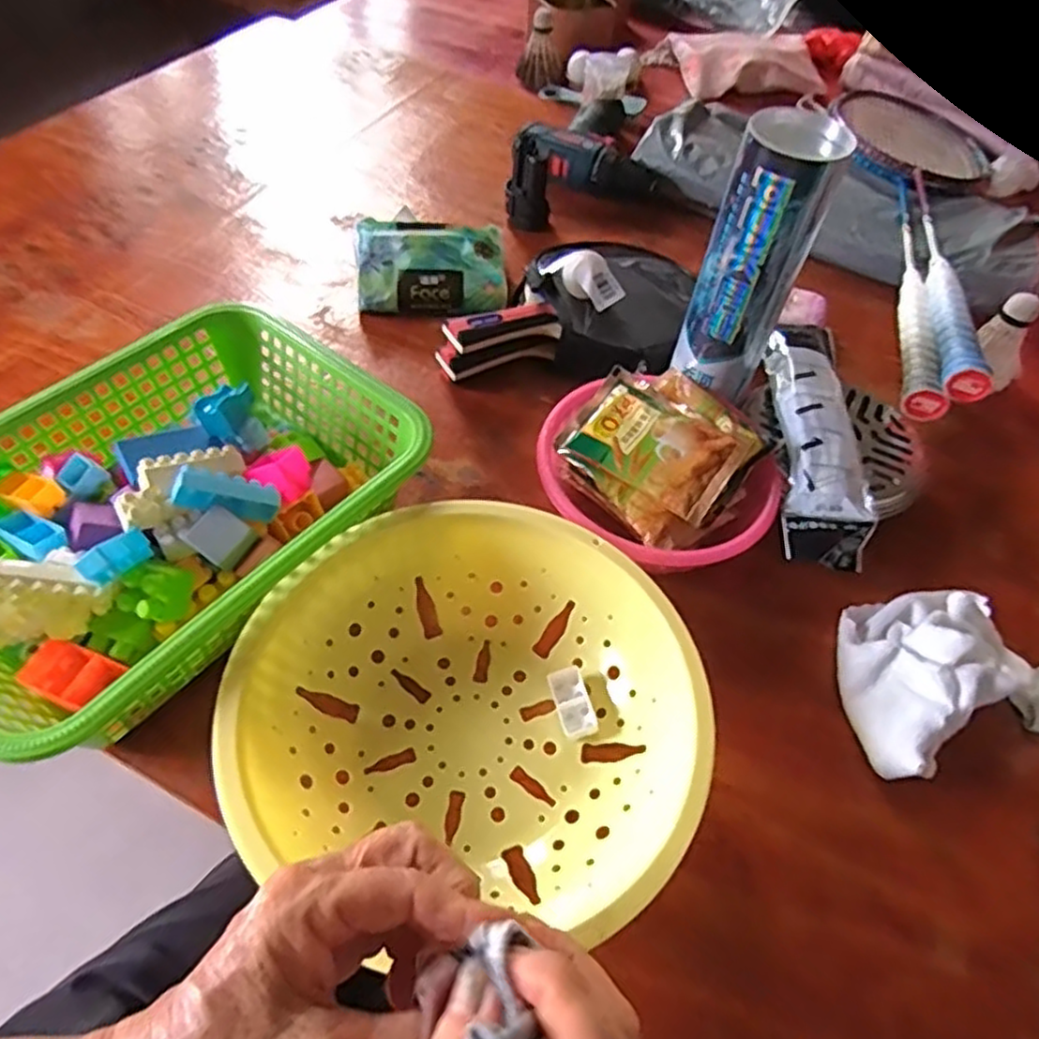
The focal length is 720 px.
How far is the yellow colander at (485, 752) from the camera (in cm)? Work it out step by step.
Edge pixels: (210, 734), (713, 734)
Real span ≈ 28.7 cm
Span in pixels = 713 − 210 = 503 px
Depth = focal length × real span / span in pixels = 720 × 28.7 / 503 = 41.1 cm
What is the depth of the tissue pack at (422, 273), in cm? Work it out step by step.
Edge pixels: (355, 266), (505, 269)
Real span ≈ 13.6 cm
Span in pixels = √((505 − 355)² + (269 − 266)²) = 150 px
Depth = focal length × real span / span in pixels = 720 × 13.6 / 150 = 65.3 cm
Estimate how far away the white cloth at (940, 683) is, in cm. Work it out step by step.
Edge pixels: (836, 673), (1033, 673)
Real span ≈ 12.6 cm
Span in pixels = 1033 − 836 = 197 px
Depth = focal length × real span / span in pixels = 720 × 12.6 / 197 = 46.1 cm
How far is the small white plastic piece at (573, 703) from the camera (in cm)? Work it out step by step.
Edge pixels: (561, 669), (585, 739)
Real span ≈ 4.5 cm
Span in pixels = √((585 − 561)² + (739 − 669)²) = 74 px
Depth = focal length × real span / span in pixels = 720 × 4.5 / 74 = 43.8 cm
